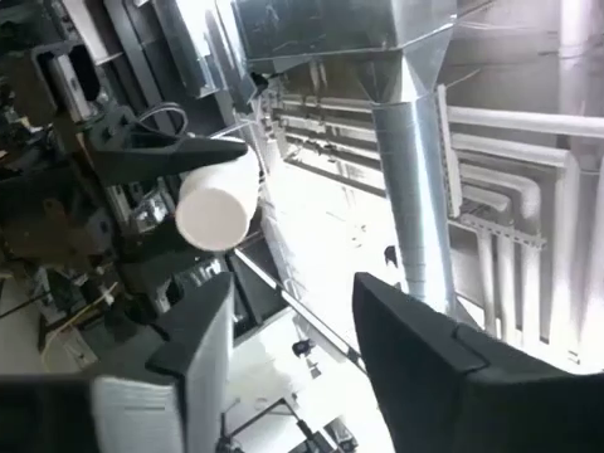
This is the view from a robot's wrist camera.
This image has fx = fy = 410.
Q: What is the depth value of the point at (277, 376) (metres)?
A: 5.42
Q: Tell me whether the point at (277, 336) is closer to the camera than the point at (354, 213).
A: No
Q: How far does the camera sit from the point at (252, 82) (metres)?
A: 3.20
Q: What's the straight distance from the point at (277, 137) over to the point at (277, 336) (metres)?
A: 2.89
